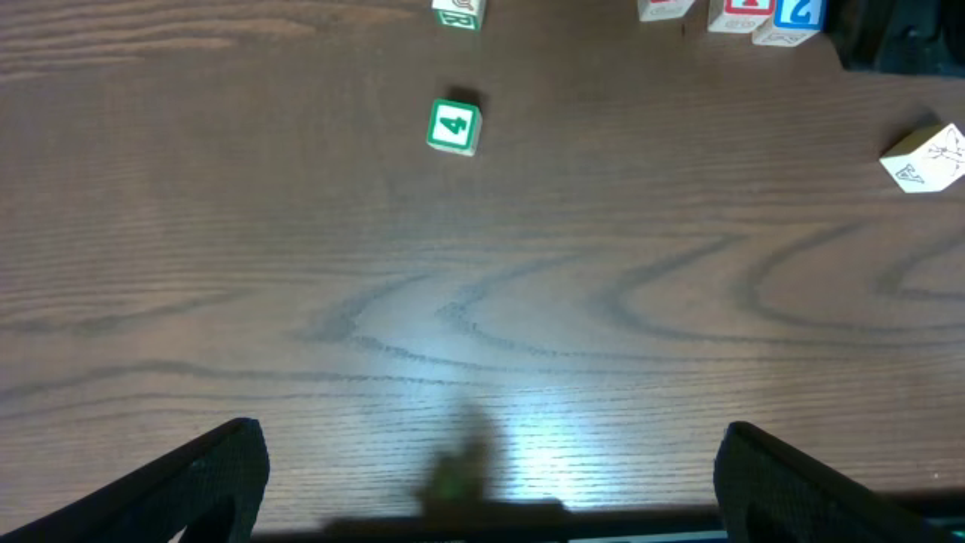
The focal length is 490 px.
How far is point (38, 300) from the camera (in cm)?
39.2
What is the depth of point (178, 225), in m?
0.375
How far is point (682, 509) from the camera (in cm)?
36.8
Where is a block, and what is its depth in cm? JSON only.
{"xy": [457, 119], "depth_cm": 31.9}
